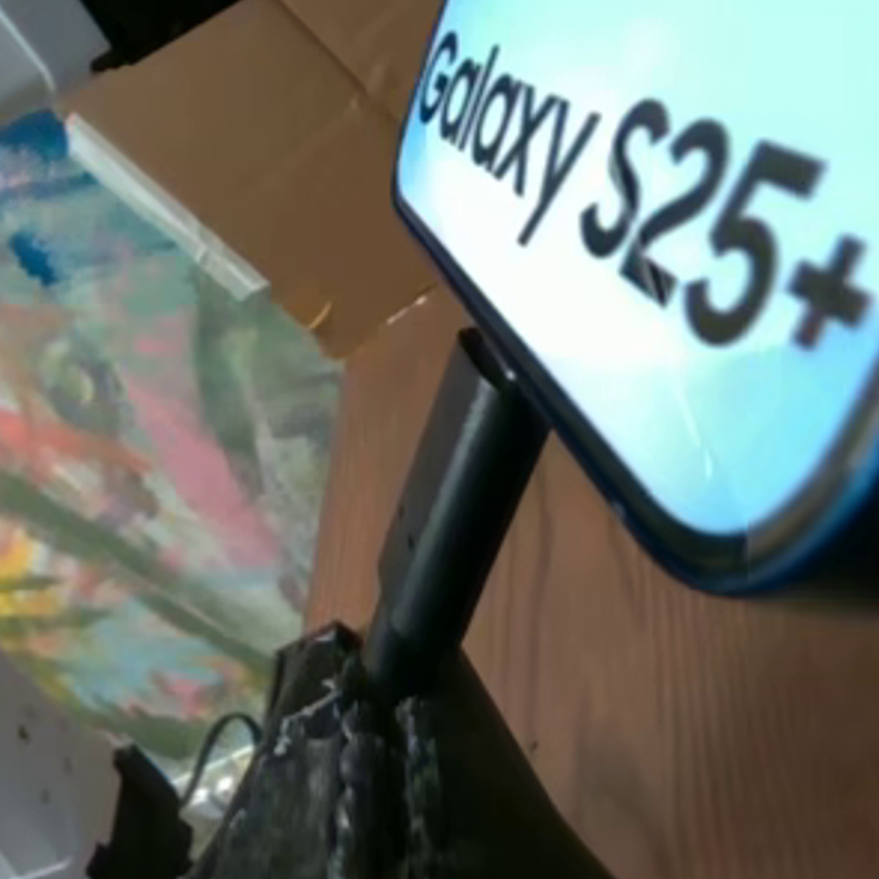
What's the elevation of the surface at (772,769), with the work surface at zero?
0.0 cm
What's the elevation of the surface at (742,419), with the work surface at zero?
34.0 cm
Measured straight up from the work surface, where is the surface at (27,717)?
21.3 cm
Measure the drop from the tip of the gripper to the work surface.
31.2 cm
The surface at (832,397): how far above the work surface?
34.1 cm
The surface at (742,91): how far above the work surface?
34.6 cm
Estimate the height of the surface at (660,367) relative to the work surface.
34.0 cm
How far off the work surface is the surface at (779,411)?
34.1 cm
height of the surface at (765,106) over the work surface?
34.6 cm
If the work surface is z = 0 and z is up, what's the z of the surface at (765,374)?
34.1 cm
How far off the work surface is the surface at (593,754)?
0.0 cm
